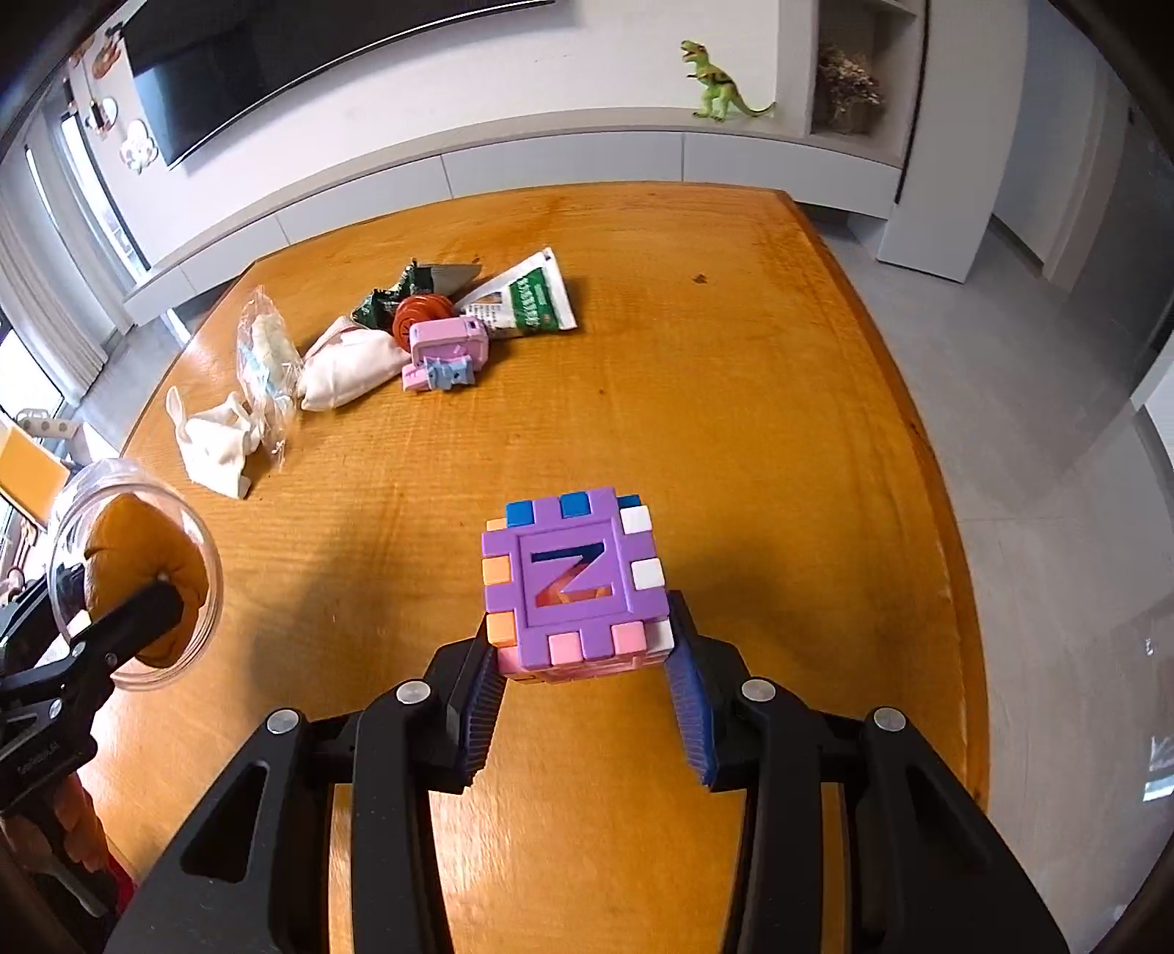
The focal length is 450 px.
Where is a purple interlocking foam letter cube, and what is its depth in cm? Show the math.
Location: (577, 580)
Edges: (484, 600), (662, 571)
Span in pixels = √((662 - 484)² + (600 - 571)²) = 180 px
Physical span ≈ 4.0 cm
Distance = focal length × physical span / span in pixels = 450 × 4.0 / 180 = 10.0 cm
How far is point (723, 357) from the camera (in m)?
0.243
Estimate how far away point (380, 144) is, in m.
0.999
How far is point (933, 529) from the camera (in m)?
0.176
